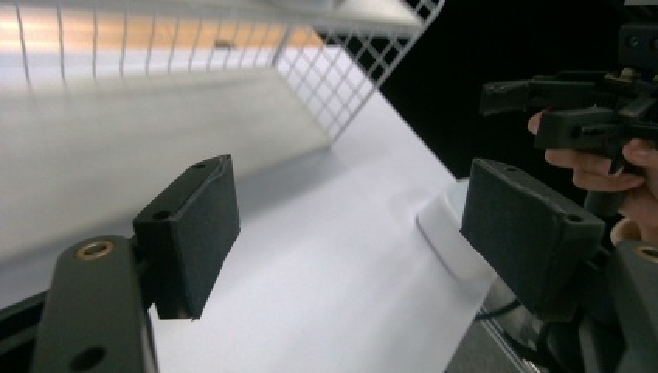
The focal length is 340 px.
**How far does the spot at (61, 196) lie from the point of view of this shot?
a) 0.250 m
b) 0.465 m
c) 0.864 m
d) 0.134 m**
a

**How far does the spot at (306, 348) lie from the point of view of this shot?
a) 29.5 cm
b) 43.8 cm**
a

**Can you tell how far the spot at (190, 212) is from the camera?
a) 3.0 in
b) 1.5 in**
a

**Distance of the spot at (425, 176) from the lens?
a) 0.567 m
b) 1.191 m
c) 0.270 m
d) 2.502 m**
a

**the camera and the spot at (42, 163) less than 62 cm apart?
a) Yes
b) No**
a

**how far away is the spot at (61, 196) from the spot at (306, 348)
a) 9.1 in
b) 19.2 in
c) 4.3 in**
a

